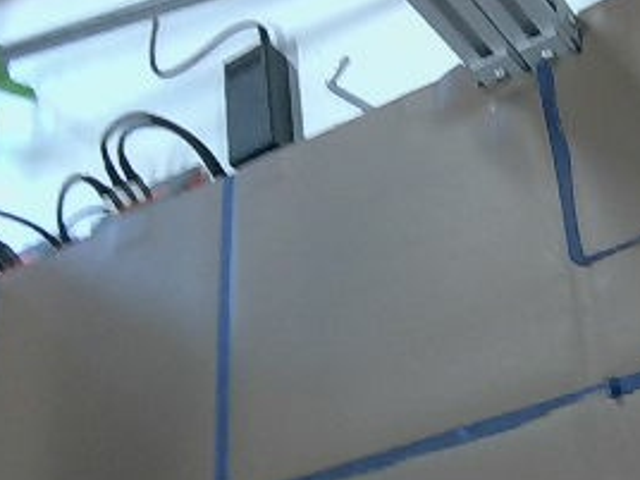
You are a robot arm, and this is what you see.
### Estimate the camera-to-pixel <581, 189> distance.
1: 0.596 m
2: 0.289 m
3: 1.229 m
1

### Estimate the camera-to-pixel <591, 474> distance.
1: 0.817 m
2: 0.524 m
2

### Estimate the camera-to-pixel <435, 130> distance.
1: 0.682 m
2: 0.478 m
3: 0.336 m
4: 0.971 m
1

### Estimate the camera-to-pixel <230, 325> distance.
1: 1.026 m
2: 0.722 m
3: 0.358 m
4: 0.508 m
2

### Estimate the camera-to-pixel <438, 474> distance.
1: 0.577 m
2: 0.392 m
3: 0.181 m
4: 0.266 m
1

